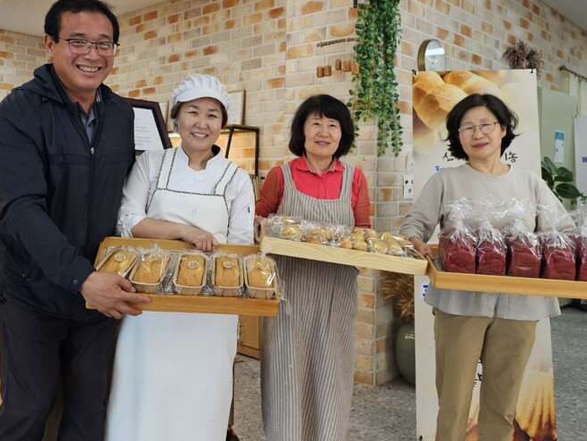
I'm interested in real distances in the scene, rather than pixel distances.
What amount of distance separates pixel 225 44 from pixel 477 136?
3.34 m

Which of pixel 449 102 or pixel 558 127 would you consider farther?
pixel 558 127

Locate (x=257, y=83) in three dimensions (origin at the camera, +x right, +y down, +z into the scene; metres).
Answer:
(-0.30, -1.13, 4.65)

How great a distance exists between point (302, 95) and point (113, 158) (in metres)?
2.14

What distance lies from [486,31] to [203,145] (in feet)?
11.4

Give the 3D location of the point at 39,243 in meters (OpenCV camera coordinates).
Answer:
(-0.69, 0.06, 1.53)

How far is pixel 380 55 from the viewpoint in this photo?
11.2 feet

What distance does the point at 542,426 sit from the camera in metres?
2.80

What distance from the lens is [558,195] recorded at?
5.15 meters

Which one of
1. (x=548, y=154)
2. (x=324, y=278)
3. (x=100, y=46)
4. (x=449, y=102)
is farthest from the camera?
(x=548, y=154)

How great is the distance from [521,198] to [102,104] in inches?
59.0

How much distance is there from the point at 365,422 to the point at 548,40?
4442 millimetres

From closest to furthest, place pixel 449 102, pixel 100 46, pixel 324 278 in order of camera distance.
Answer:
pixel 100 46
pixel 324 278
pixel 449 102

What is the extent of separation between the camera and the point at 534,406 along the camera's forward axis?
9.33ft

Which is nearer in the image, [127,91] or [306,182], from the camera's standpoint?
[306,182]

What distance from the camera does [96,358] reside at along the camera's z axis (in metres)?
1.85

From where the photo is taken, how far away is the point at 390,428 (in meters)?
3.01

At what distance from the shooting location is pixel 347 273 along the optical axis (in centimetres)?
223

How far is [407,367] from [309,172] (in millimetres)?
1825

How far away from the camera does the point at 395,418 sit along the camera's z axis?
313 cm

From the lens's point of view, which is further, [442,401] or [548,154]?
[548,154]

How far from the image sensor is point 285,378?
2.16 meters

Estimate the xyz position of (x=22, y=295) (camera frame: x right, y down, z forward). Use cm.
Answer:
(-82, 23, 171)
